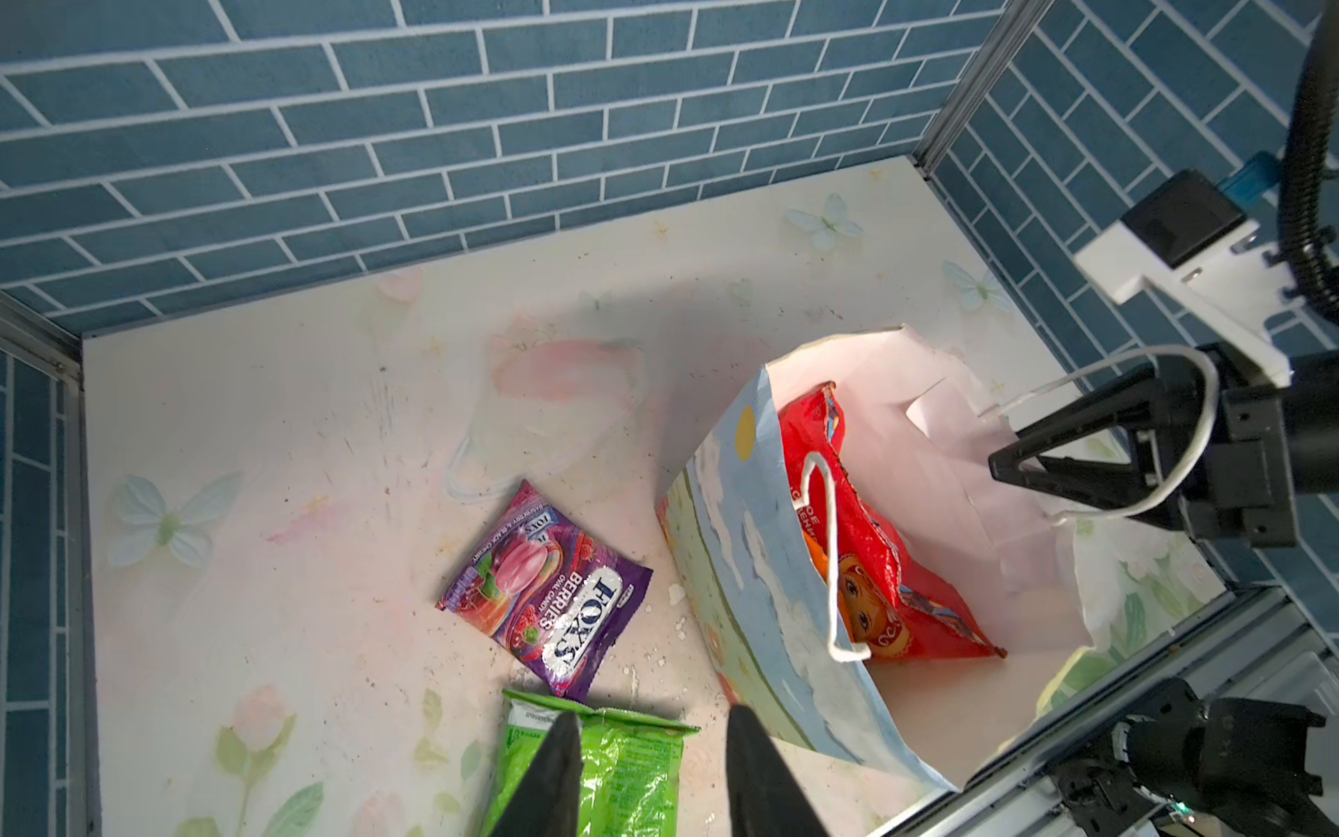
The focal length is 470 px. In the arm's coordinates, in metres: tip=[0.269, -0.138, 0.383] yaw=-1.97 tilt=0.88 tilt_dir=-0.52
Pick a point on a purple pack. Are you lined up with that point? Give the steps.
Purple pack: at (547, 586)
Spot straight below the gripper: (586, 689)
Gap right in the image ≈ -0.041 m
Gap up in the image ≈ 0.081 m
Image right, in the arm's axes = (cos(yaw), sin(yaw)) = (cos(-1.97), sin(-1.97)) = (-0.389, -0.921)
Image up, in the arm's axes = (-sin(yaw), cos(yaw)) = (0.921, -0.389)
Move = gap right × image right + gap up × image up = -0.041 × (-0.389, -0.921) + 0.081 × (0.921, -0.389) = (0.091, 0.006) m
Goal = tip + move = (0.269, -0.138) + (0.091, 0.006) = (0.360, -0.132) m
Length of the move = √(0.091² + 0.006²) = 0.091 m
Lined up (within 0.02 m)? 0.091 ≥ 0.02, so no
